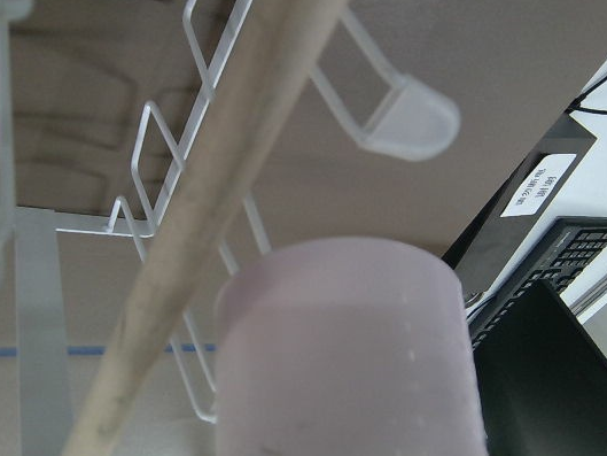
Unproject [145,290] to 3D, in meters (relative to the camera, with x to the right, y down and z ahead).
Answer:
(-0.034, 0.013, 0.115)

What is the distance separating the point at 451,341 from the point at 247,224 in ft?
0.844

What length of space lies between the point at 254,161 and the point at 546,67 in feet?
1.093

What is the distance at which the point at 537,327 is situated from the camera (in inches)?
20.49

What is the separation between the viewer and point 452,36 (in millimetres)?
315

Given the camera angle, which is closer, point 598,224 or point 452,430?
point 452,430

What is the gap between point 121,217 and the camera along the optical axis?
321mm

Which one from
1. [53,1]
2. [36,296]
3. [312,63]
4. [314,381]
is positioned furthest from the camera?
[36,296]

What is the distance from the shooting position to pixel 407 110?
4.96 inches

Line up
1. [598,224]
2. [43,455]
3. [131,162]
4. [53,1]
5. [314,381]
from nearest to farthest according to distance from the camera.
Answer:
[314,381] → [43,455] → [53,1] → [131,162] → [598,224]

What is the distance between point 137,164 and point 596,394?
423 mm

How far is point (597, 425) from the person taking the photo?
1.507 ft

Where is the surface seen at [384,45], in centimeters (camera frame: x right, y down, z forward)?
(4.7, -10.5, 30.3)

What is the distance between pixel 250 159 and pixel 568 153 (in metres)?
0.494

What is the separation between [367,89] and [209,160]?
24.3cm

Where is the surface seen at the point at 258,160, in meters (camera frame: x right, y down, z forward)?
(-0.008, -0.013, 0.098)

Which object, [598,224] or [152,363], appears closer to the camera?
[152,363]

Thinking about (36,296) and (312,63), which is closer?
(312,63)

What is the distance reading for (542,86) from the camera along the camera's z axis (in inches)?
14.77

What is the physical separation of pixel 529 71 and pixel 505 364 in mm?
322

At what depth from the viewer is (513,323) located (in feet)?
1.795

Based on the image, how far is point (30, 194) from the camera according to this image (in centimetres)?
28.8

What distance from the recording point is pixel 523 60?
0.351 meters
